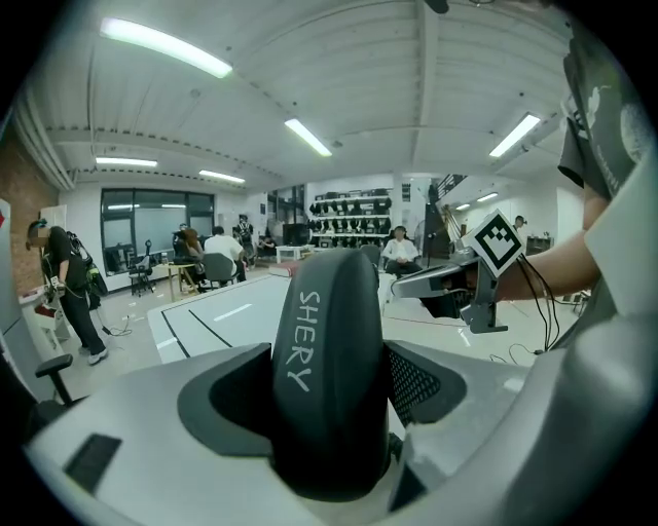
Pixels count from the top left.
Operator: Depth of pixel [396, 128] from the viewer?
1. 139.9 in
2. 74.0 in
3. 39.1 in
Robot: 2. 74.0 in
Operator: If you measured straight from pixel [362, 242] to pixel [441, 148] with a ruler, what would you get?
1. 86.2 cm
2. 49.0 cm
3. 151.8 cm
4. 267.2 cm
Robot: 4. 267.2 cm
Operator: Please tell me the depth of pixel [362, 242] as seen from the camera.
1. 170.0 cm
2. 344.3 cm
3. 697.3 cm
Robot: 2. 344.3 cm
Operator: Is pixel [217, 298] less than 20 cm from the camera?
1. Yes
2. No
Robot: 2. No
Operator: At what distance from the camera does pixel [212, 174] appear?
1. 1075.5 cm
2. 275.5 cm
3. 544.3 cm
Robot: 2. 275.5 cm
